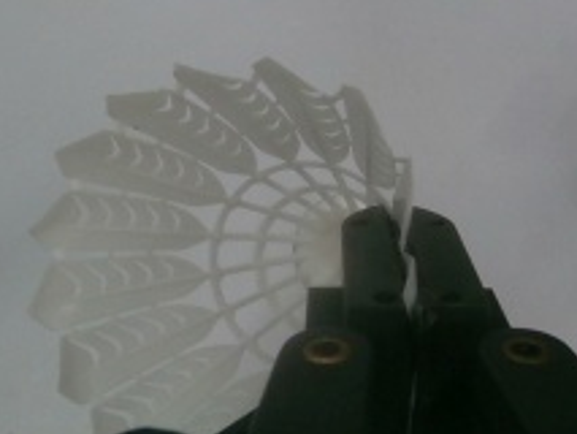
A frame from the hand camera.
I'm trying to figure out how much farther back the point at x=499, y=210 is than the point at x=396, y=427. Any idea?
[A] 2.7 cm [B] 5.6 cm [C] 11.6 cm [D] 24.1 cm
[D]
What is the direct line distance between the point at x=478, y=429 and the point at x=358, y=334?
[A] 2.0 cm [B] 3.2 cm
[A]
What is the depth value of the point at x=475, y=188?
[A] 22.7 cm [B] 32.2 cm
[B]
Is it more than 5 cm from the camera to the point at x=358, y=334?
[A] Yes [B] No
[A]
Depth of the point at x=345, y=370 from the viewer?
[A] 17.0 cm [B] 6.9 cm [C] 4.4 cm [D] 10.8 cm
[B]
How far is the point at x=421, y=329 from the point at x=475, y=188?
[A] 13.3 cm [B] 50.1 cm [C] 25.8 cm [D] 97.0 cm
[C]
